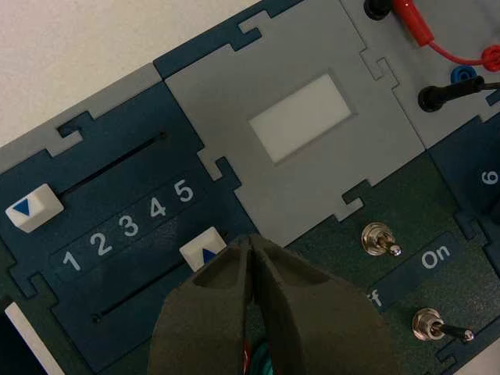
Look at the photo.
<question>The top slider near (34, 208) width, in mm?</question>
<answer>13 mm</answer>
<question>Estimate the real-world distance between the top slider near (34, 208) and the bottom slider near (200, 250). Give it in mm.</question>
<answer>69 mm</answer>
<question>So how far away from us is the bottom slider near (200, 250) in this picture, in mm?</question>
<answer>147 mm</answer>
